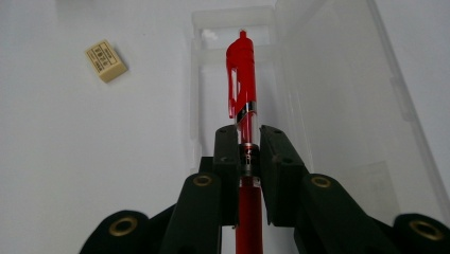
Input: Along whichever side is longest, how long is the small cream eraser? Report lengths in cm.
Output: 3.4
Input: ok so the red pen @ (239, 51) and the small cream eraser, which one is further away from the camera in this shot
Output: small cream eraser
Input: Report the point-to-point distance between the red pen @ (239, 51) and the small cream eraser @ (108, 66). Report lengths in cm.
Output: 13.5
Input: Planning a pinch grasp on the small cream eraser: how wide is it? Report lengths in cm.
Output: 2.2
